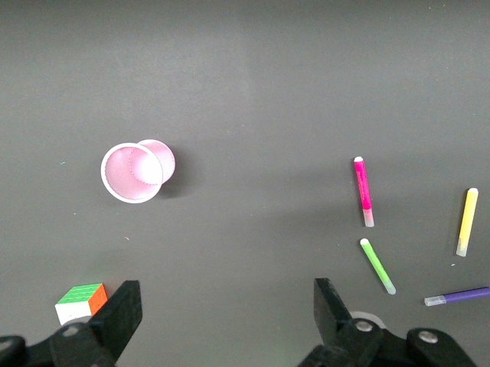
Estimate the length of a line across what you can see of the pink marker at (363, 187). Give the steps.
Physical size ≈ 13.4 cm
Edge pixels: (358, 156), (371, 226)
Size in pixels = √((371 - 358)² + (226 - 156)²) = 71 px
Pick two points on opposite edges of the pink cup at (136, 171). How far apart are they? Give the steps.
Physical size ≈ 11.9 cm
Edge pixels: (102, 177), (175, 166)
Size in pixels = √((175 - 102)² + (177 - 166)²) = 74 px
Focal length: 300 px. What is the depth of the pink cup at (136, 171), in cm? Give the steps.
Depth = focal length × physical size / size in pixels = 300 × 11.9 / 74 = 48.2 cm
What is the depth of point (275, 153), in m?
0.519
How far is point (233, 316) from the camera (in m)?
0.601
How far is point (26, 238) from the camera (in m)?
0.561
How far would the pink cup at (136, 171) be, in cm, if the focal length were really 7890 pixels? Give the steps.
Depth = focal length × physical size / size in pixels = 7890 × 11.9 / 74 = 1268.8 cm
